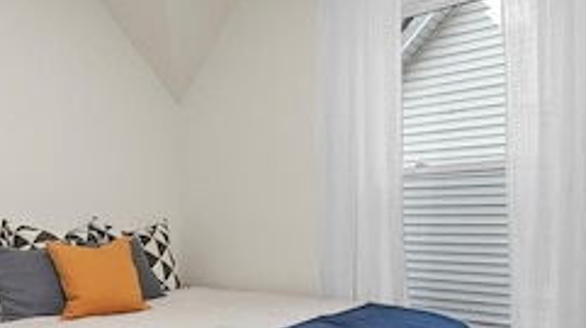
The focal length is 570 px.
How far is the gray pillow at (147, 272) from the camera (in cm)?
289.8
